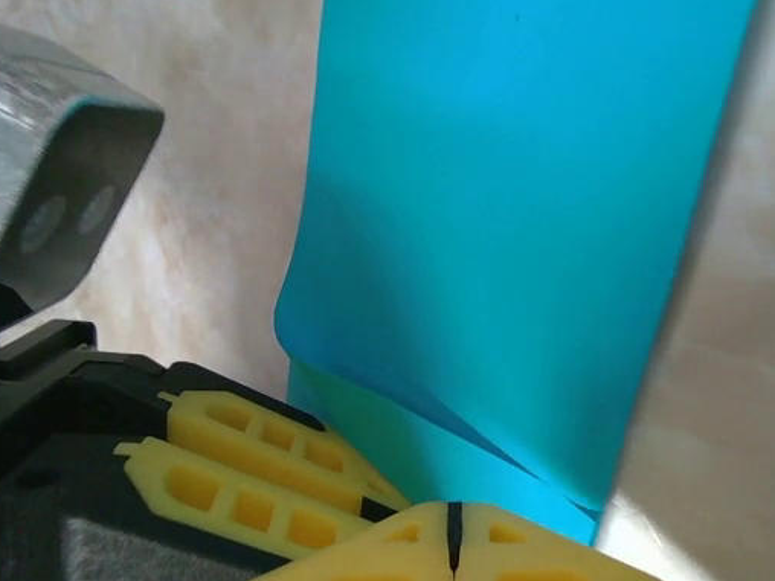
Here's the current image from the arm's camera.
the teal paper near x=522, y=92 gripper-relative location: 1 cm to the right; 6 cm up; 4 cm forward
